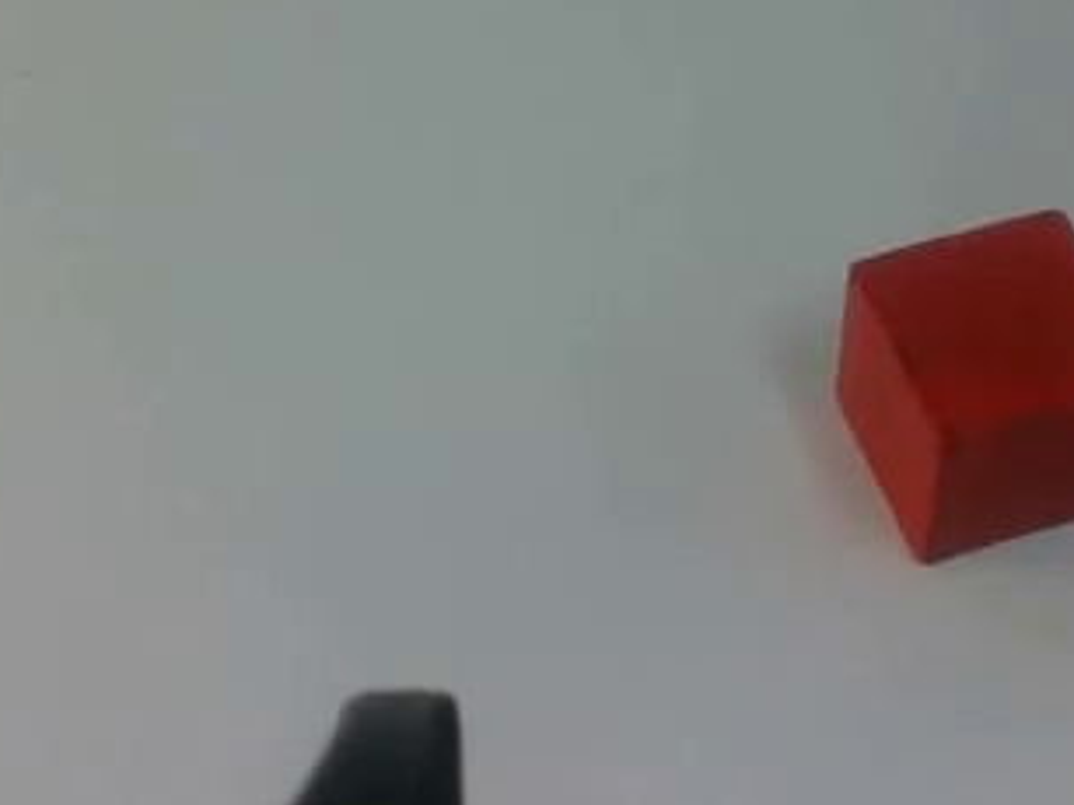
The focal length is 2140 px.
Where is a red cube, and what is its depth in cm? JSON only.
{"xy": [998, 383], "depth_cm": 43.4}
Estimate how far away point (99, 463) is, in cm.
49.4
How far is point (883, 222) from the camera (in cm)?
52.8
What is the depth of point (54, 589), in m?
0.474
